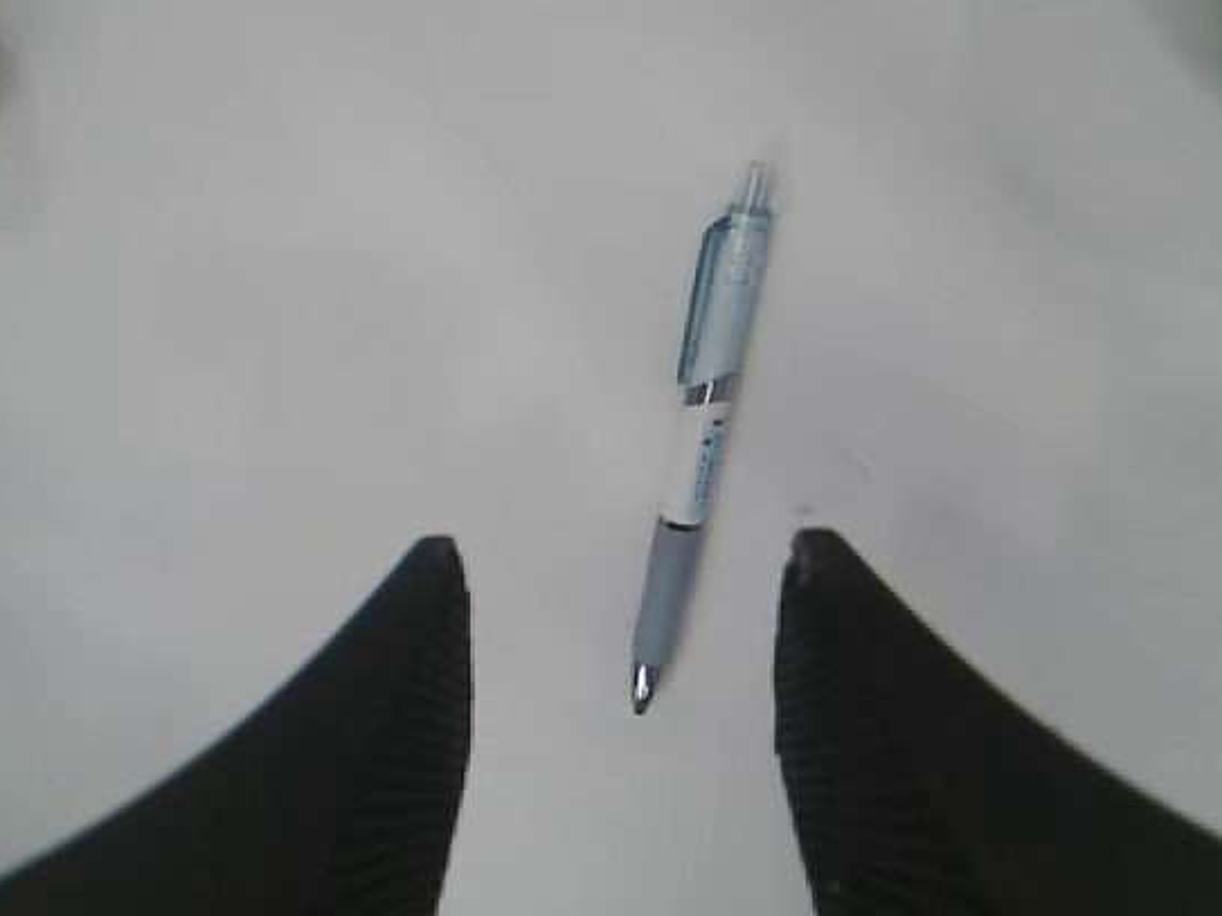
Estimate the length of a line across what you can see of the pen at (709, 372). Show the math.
Physical span ≈ 15.2 cm
Endpoints: (641, 714), (751, 165)
Apparent span = √((751 - 641)² + (714 - 165)²) = 560 px
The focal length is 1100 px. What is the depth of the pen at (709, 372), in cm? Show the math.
Distance = focal length · physical span / apparent span = 1100 · 15.2 / 560 = 29.9 cm
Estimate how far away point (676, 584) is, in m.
0.293
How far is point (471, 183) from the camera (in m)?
0.301
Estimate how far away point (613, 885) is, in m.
0.320
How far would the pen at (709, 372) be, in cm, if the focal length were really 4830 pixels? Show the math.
Distance = focal length · physical span / apparent span = 4830 · 15.2 / 560 = 131.1 cm
